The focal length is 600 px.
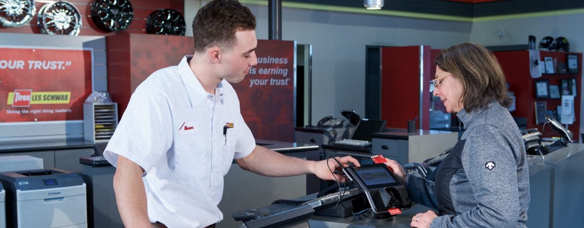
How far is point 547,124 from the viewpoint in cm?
969

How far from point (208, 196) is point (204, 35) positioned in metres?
0.50

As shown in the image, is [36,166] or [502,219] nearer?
[502,219]

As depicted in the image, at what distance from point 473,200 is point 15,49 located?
539 cm

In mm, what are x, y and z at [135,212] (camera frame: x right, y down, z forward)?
(-399, 250, 1521)

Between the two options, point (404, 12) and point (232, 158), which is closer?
point (232, 158)

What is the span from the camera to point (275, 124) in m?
7.25

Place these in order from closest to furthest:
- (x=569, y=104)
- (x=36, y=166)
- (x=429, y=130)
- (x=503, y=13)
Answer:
(x=36, y=166)
(x=429, y=130)
(x=569, y=104)
(x=503, y=13)

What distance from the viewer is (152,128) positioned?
5.29 feet

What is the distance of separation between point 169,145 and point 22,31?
5402 mm

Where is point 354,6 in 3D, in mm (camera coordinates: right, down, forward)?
(1107, -1904, 10539)

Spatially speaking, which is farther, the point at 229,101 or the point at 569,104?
the point at 569,104

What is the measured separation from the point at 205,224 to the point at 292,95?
5.58m

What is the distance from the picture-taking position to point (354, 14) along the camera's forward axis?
34.9 ft

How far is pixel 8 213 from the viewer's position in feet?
11.0

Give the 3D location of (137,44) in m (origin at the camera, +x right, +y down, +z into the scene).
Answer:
(-1.56, -0.71, 6.06)

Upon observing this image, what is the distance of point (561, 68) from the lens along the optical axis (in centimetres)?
1034

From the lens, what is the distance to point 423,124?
9.04 m

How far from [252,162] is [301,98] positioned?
7.79 meters

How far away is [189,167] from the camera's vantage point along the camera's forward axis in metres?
1.78

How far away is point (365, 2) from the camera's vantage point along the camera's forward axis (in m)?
6.64

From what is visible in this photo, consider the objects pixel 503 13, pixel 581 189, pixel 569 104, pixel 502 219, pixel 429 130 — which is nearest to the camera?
pixel 502 219

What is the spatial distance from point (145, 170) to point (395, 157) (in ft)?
12.9
